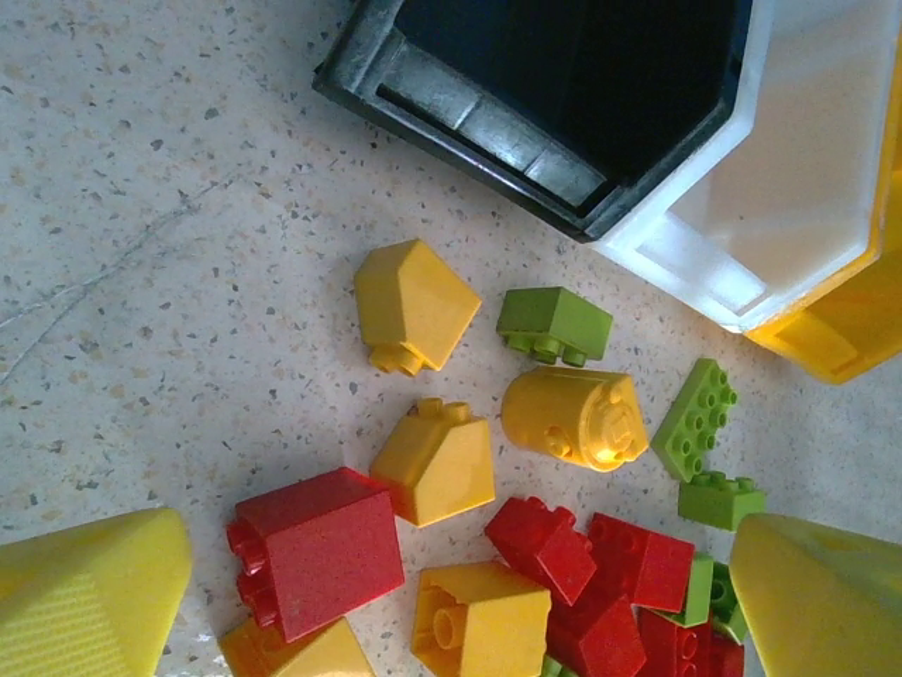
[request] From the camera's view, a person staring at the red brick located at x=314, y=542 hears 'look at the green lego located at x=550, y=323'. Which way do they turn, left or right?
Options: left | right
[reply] right
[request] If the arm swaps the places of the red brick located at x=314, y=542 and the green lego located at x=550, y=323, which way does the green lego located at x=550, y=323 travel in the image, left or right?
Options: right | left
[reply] left
